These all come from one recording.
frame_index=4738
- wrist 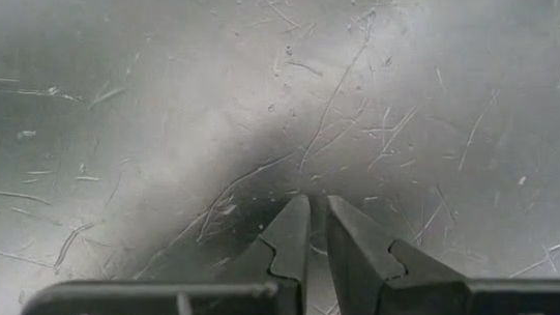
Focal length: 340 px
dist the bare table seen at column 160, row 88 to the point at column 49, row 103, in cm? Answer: 4.1 cm
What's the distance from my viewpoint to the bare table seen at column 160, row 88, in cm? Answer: 12.8 cm
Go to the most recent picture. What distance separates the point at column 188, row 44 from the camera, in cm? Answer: 12.9 cm
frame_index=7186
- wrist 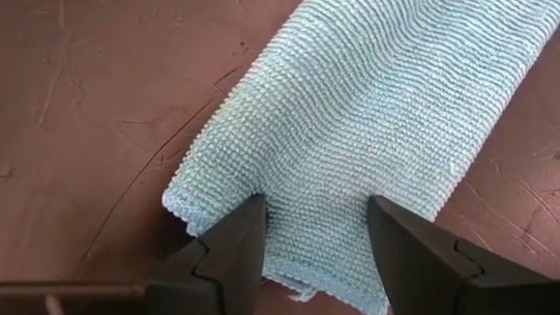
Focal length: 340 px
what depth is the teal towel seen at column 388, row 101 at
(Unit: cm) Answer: 11.2 cm
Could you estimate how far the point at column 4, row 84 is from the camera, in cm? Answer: 9.7 cm
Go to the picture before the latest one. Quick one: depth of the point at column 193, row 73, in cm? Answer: 12.9 cm
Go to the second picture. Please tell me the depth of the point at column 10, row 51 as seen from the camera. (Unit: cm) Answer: 9.7 cm
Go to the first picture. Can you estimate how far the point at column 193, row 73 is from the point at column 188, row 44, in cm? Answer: 1.1 cm
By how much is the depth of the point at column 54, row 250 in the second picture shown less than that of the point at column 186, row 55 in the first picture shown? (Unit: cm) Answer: 2.6 cm
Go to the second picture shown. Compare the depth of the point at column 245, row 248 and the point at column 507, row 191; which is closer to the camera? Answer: the point at column 245, row 248
